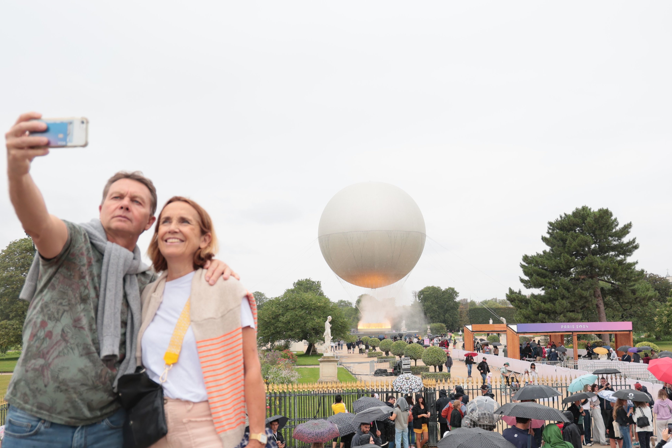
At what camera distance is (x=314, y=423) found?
9389mm

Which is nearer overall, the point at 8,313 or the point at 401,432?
the point at 401,432

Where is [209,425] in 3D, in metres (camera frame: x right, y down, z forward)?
(-0.54, 0.86, 2.19)

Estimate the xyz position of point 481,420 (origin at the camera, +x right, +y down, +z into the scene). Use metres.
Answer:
(2.12, 2.86, 7.51)

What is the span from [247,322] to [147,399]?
545mm

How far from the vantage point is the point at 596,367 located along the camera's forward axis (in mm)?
28115

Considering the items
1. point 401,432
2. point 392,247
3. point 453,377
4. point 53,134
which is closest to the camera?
point 53,134

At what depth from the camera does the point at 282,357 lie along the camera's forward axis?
30.9 meters

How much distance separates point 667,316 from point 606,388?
3762 cm

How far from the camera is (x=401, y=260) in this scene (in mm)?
48565

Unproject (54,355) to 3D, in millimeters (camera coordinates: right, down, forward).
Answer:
(-1137, 533, 2111)

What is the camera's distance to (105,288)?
89.4 inches

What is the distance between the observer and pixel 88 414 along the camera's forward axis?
209cm

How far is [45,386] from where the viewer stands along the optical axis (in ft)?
6.78

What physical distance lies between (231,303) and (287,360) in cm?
2778

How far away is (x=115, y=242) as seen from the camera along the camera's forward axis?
252 centimetres

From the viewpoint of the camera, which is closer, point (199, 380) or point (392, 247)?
point (199, 380)

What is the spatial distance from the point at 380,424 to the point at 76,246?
13.4 meters

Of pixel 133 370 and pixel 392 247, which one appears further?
pixel 392 247

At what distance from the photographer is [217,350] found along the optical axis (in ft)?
7.48

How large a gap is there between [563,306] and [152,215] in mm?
48969

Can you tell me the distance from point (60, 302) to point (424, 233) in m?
49.2

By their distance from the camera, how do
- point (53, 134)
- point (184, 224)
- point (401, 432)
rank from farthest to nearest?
point (401, 432) > point (184, 224) > point (53, 134)
